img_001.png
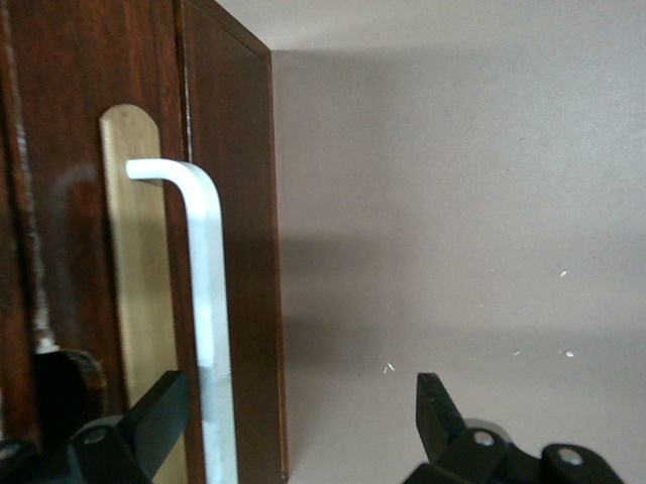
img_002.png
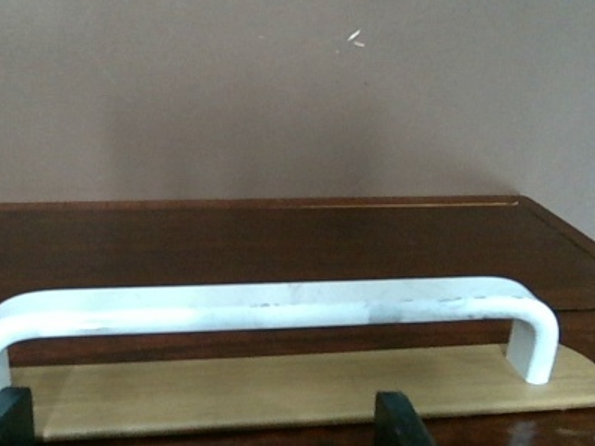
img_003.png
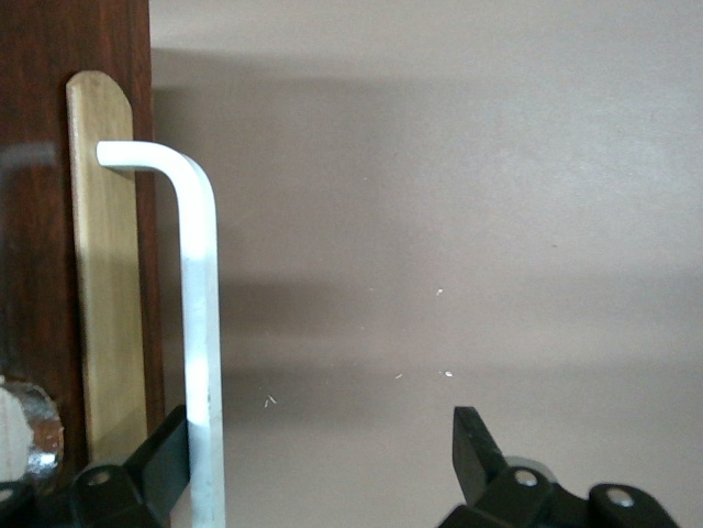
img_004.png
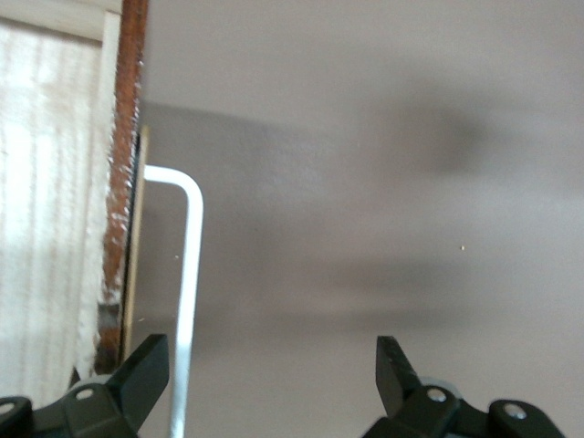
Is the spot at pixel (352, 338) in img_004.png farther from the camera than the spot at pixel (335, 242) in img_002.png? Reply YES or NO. YES.
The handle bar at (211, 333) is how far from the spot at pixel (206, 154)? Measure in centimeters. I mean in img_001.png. 9.8 cm.
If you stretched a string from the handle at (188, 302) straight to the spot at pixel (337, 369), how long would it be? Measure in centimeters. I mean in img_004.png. 16.8 cm.
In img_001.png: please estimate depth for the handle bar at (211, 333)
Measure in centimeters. 14.8 cm.
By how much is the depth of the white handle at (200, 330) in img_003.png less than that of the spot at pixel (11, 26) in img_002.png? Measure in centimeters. 12.1 cm.
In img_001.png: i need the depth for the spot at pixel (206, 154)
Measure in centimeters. 20.2 cm.
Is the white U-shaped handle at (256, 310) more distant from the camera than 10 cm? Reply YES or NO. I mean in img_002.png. YES.
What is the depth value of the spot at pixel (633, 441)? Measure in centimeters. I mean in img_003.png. 27.6 cm.
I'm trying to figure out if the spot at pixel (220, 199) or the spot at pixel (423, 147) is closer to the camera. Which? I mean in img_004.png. The spot at pixel (220, 199).
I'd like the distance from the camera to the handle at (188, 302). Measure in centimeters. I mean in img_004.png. 32.2 cm.
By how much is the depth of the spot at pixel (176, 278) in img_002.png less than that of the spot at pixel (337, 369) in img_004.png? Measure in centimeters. 13.6 cm.
